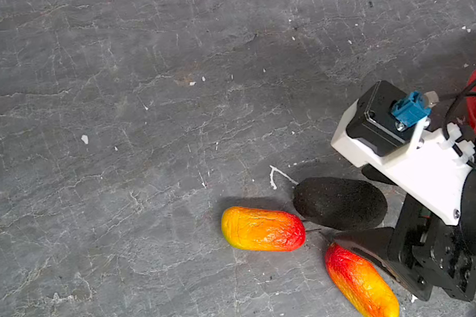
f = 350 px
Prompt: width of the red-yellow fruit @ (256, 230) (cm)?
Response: Best guess: 3.7 cm.

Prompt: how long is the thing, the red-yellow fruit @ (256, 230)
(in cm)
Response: around 8.2 cm

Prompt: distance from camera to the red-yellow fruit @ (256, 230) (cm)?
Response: 33.1 cm or so.

